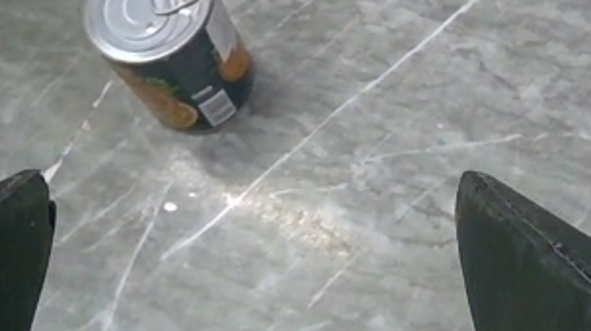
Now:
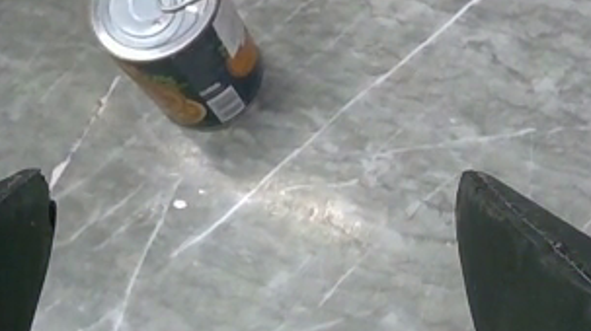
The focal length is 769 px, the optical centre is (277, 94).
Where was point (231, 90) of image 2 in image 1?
[222, 94]
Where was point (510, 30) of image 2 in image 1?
[497, 38]
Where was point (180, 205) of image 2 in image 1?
[170, 208]
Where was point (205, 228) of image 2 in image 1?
[196, 231]
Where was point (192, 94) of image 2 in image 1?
[184, 97]
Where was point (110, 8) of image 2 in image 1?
[104, 11]
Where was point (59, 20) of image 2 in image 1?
[52, 25]
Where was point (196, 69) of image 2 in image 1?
[188, 72]
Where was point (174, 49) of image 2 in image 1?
[168, 51]
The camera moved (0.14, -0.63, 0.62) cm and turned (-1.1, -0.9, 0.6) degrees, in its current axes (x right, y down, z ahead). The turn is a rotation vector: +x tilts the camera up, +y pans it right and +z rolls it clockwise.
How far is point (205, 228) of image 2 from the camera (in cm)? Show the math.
In image 1: (196, 231)
Lens distortion: small
Corrected for the turn = (196, 231) rotated by (1.1, 0.9, -0.6) degrees = (210, 216)
Shift in y = 216 - 228 = -12 px
Pixels from centre = 216 - 94 = 122 px
Depth = (focal length * move down - pixels from centre * move ahead) / shift = (769 * (-0.63) - 122 * 0.62) / (-12) = (-484.47 - 75.64) / (-12) = -560.11 / (-12) = 46.7 cm
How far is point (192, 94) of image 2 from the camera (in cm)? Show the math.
In image 1: (184, 97)
Lens distortion: small
Corrected for the turn = (184, 97) rotated by (1.1, 0.9, -0.6) degrees = (196, 83)
Shift in y = 83 - 94 = -11 px
Pixels from centre = 83 - 94 = -11 px
Depth = (focal length * move down - pixels from centre * move ahead) / shift = (769 * (-0.63) - (-11) * 0.62) / (-11) = (-484.47 - (-6.82)) / (-11) = -477.65 / (-11) = 43.4 cm
